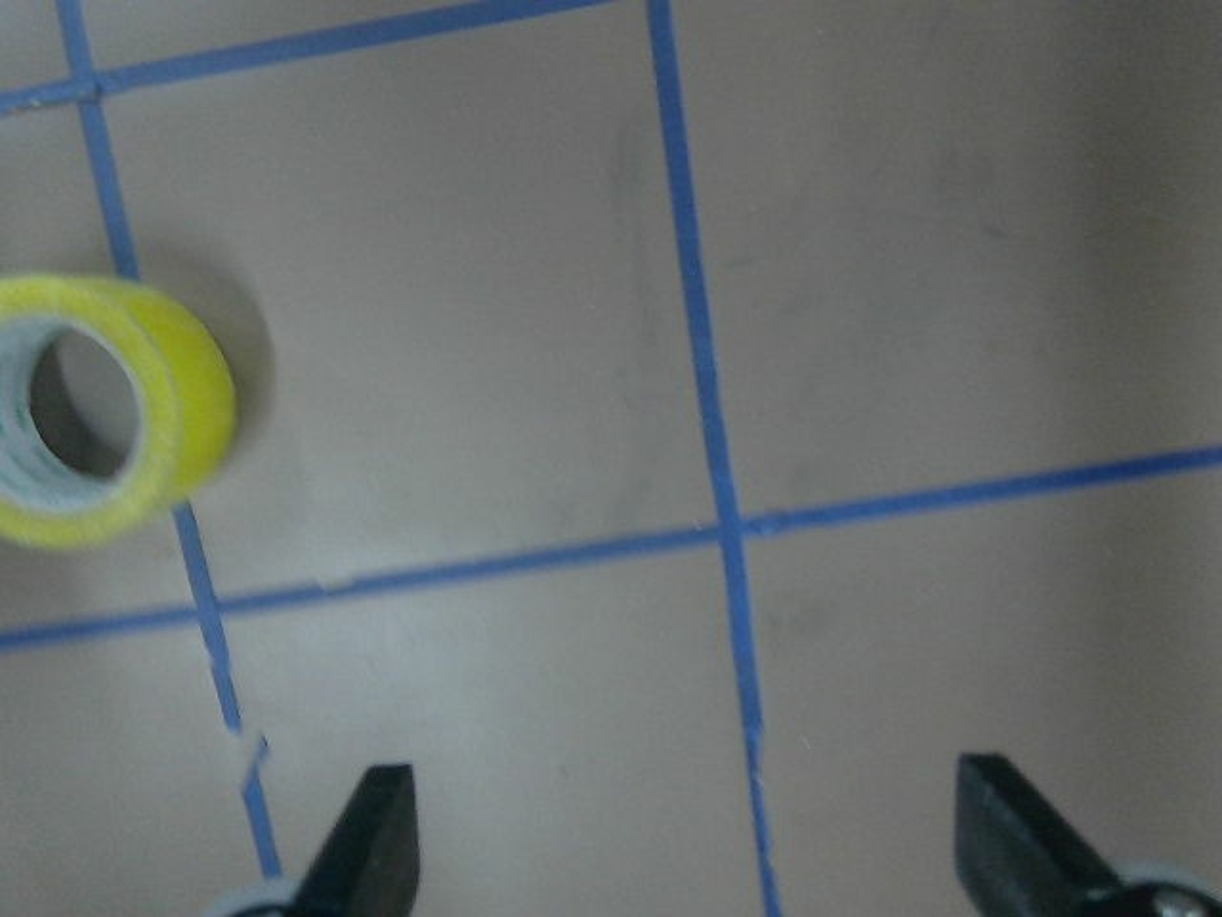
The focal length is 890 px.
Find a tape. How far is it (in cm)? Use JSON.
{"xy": [52, 505], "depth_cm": 36.2}
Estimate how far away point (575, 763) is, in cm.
42.8
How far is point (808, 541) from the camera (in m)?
0.404
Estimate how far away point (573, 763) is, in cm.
42.8
